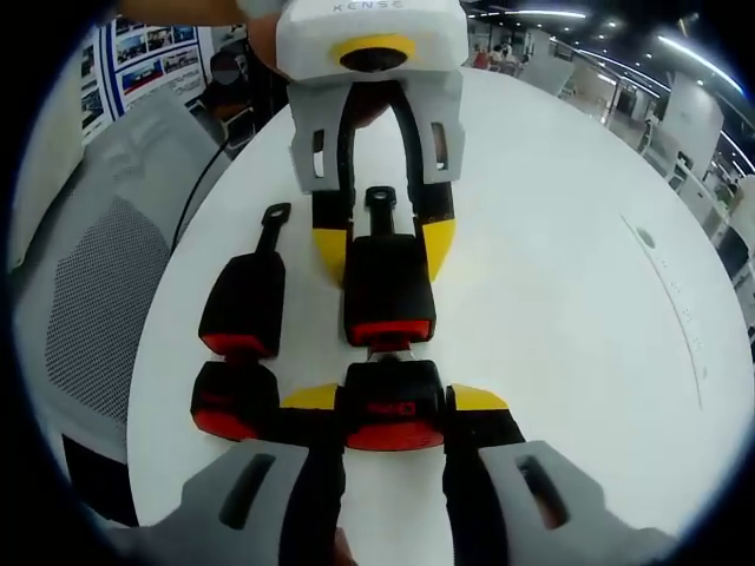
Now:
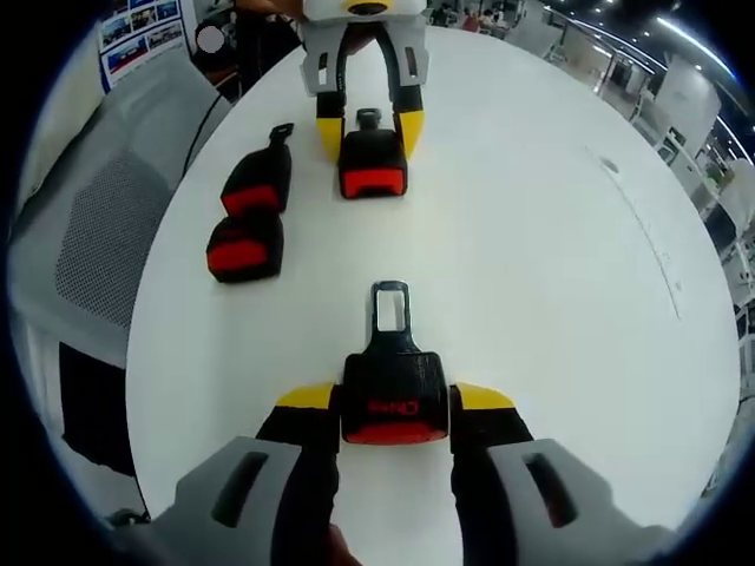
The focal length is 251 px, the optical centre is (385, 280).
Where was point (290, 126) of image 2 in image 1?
[287, 208]
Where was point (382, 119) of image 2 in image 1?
[399, 208]
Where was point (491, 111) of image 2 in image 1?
[524, 182]
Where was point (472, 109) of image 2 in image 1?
[503, 180]
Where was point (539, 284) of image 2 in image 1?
[571, 435]
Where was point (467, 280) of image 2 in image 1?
hidden
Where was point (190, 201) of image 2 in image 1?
[175, 297]
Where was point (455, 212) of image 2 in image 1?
[489, 358]
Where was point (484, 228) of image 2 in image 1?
[520, 376]
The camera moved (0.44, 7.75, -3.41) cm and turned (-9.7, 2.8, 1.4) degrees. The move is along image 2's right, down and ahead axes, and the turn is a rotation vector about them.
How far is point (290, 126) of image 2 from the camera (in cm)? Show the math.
Same point in image 1: (287, 208)
Lens distortion: too large to triangulate
Depth by eye ≈ 23.4 cm
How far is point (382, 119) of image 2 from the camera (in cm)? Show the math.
Same point in image 1: (399, 208)
Lens distortion: too large to triangulate
Depth by eye ≈ 24.9 cm
